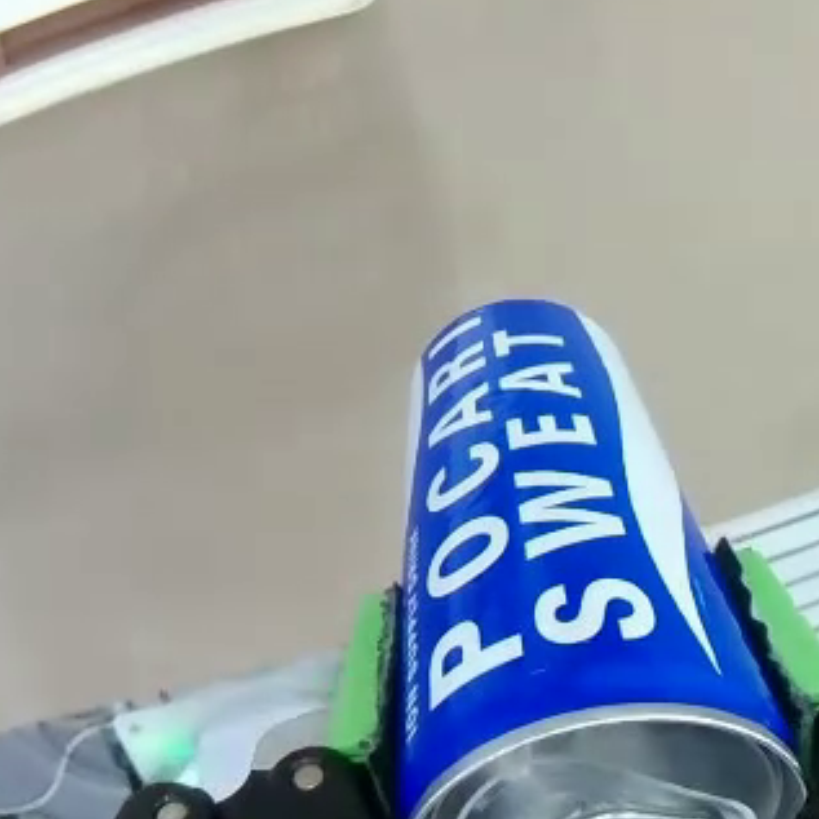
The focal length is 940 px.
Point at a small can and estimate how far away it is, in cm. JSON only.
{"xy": [598, 766], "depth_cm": 10.5}
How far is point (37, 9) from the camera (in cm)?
39.6
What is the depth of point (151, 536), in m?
0.494
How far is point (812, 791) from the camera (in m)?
0.090
